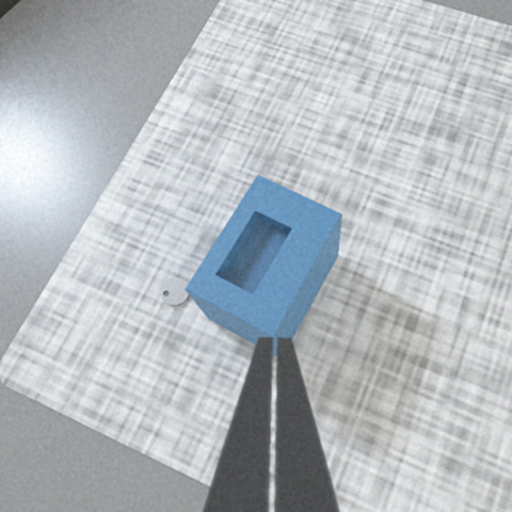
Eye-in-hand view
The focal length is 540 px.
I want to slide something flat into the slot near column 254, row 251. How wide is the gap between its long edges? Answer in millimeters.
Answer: 23
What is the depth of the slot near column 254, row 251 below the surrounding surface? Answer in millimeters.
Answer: 11
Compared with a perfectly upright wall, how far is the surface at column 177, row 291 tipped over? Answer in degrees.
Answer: 90
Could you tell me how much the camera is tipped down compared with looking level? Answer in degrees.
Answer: 69
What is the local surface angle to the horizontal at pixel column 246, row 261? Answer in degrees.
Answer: 0
